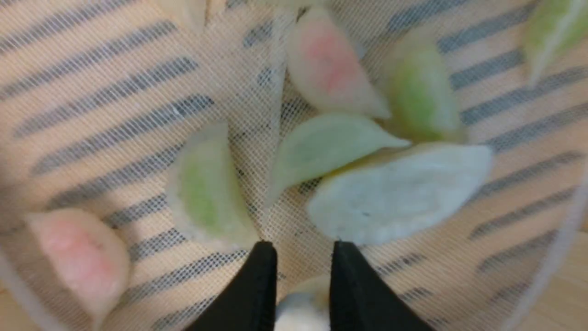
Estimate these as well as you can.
Query: Which of the pale dumpling near <301, 311> and the green dumpling near <206, 188> is at the greater distance from the camera?
Result: green dumpling
Query: For this image, determine the depth of the whitish dumpling near <399, 192>. Measure in cm.
Result: 14.3
Query: So how far away from us is the pink dumpling near <329, 65> in this picture, in cm?
Result: 13.6
Query: Checking: how far is the surface at <188, 181> from my camera right now, in cm?
Result: 14.4
Query: Taking 40cm as the threshold, is the surface at <127, 224> beyond it from the camera?
Result: Nope.
Query: At what distance from the camera does the surface at <421, 123> appear, in cm?
Result: 14.3
Query: dist the whitish dumpling near <399, 192> to the pale dumpling near <301, 311>, in cm?
Result: 5.3
Query: How much distance separates the camera from the surface at <419, 134>, in cm?
Result: 14.4
